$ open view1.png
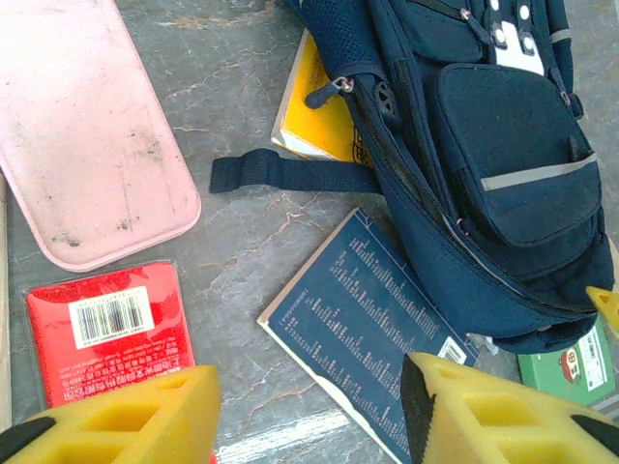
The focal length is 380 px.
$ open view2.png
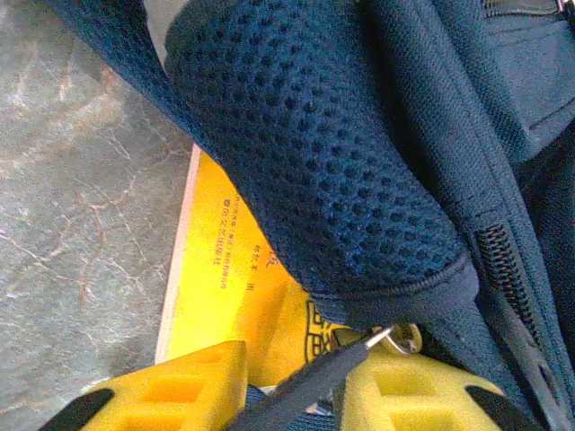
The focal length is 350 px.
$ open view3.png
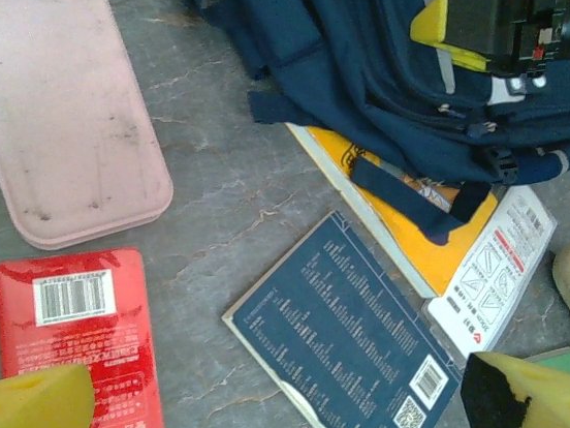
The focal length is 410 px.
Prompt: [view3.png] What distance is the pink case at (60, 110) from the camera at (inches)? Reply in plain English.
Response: It's roughly 9.0 in from the lens.

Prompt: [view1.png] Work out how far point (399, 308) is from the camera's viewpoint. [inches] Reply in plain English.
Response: Estimated at 12.6 in.

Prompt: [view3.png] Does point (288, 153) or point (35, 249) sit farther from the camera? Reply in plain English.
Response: Point (288, 153) is the more distant one.

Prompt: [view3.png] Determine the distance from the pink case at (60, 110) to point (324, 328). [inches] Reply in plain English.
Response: It comes to 8.8 in.

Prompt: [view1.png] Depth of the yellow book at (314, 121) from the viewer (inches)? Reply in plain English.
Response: Looks like 11.7 in.

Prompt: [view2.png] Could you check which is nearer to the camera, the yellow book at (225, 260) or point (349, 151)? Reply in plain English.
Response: Point (349, 151), I think.

